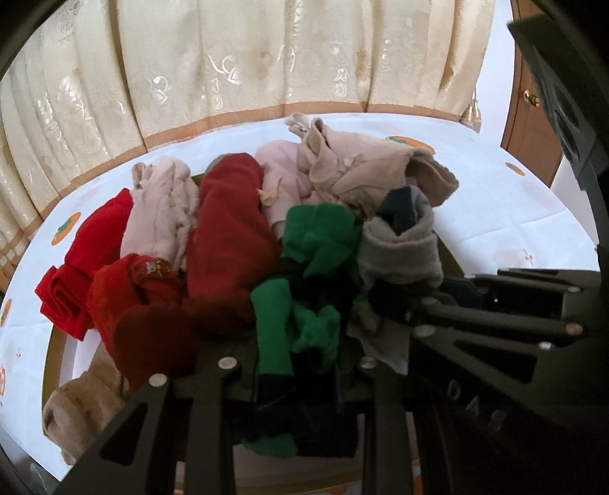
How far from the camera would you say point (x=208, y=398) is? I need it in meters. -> 0.059 meters
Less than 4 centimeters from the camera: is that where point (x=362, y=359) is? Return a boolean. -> false
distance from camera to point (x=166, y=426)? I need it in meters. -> 0.048 meters
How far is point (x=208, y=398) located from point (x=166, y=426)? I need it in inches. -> 0.7 inches
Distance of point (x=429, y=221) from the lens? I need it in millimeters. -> 98 millimeters
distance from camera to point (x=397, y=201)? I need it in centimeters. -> 10.1 centimeters
